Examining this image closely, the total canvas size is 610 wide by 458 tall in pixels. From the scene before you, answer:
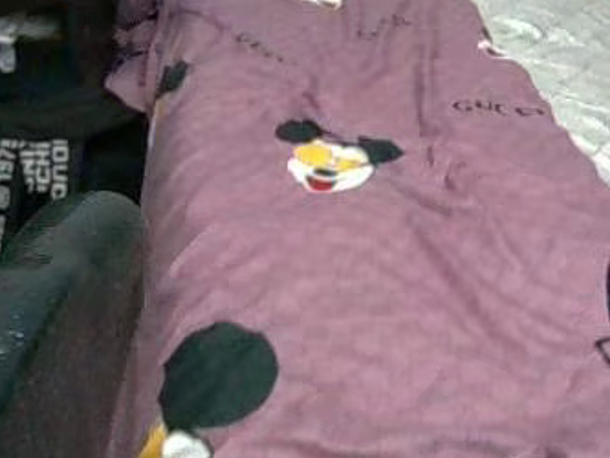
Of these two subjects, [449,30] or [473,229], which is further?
[449,30]

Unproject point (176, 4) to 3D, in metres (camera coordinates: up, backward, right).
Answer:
(0.353, -1.163, -0.202)

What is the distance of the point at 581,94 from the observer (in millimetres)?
932

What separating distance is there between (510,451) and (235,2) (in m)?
0.82

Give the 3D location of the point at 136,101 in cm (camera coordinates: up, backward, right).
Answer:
(19.6, -114.2, -25.8)

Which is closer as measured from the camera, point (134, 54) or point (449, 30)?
point (449, 30)

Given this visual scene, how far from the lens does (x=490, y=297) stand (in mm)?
589

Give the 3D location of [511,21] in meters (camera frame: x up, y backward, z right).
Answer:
(0.324, -1.134, 0.321)

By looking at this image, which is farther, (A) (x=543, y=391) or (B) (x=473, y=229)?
(B) (x=473, y=229)

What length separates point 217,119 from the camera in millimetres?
836

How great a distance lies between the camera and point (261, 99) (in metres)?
0.87

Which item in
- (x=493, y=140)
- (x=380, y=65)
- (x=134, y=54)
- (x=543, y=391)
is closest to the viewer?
(x=543, y=391)

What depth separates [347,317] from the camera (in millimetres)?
576

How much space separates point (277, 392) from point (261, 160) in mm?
316

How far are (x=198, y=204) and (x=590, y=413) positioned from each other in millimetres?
395

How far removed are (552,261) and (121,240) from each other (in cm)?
58.1

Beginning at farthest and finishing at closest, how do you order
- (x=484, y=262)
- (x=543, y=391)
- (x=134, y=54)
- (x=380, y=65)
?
(x=134, y=54), (x=380, y=65), (x=484, y=262), (x=543, y=391)

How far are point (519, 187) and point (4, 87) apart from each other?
30.33 inches

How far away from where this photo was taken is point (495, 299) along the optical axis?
58.9 cm

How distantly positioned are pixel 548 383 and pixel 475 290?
4.19 inches

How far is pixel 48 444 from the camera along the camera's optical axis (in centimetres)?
7.1

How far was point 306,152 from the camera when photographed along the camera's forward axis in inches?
30.84

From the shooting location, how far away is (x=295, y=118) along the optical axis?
2.743 feet
